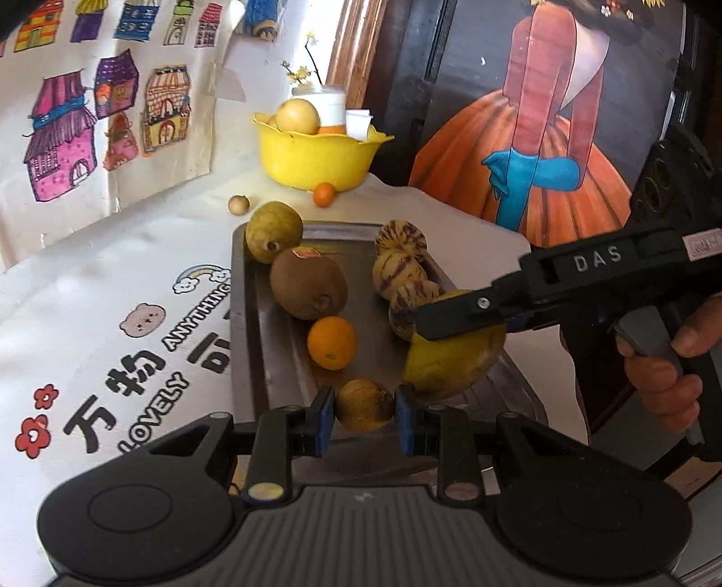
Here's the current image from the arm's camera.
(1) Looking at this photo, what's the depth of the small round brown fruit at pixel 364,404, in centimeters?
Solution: It's about 13.9 centimeters away.
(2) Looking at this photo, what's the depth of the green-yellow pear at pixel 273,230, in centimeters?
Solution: It's about 27.2 centimeters away.
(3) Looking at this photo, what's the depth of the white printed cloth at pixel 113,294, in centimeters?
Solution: It's about 22.4 centimeters away.
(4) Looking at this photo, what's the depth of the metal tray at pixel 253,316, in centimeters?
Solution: It's about 23.9 centimeters away.
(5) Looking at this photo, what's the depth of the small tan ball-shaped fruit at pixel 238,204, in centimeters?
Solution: It's about 36.5 centimeters away.
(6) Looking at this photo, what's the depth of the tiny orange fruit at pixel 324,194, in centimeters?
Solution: It's about 42.6 centimeters away.
